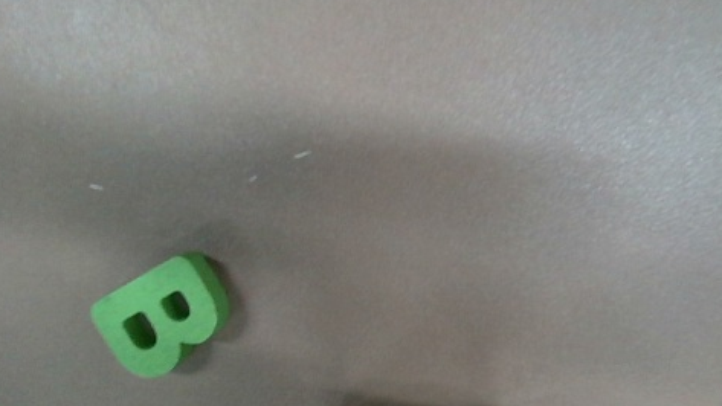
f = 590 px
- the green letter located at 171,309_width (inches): 0.9
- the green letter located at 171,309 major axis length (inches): 1.3
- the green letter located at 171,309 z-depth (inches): 6.0
